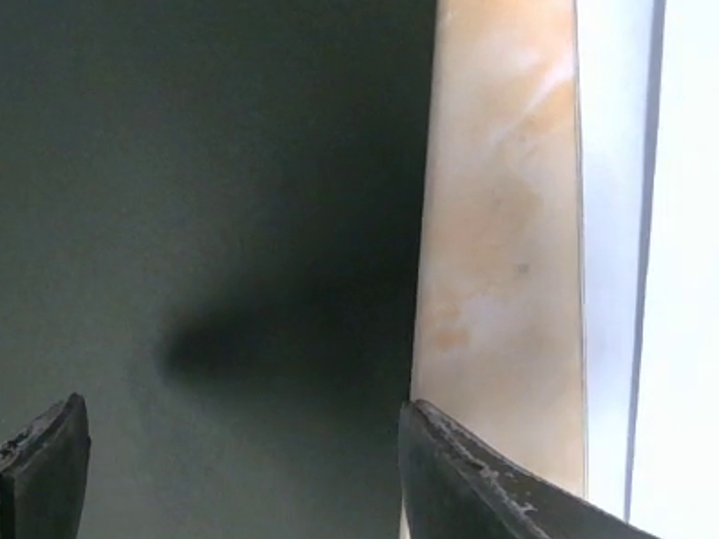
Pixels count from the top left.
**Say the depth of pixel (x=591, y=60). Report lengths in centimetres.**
13.4 cm

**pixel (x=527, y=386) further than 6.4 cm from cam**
yes

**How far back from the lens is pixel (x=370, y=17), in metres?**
0.141 m

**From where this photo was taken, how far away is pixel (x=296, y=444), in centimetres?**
15.9 cm

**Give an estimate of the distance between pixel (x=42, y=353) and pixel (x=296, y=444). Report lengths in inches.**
2.4 in

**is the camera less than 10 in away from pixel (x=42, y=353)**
yes

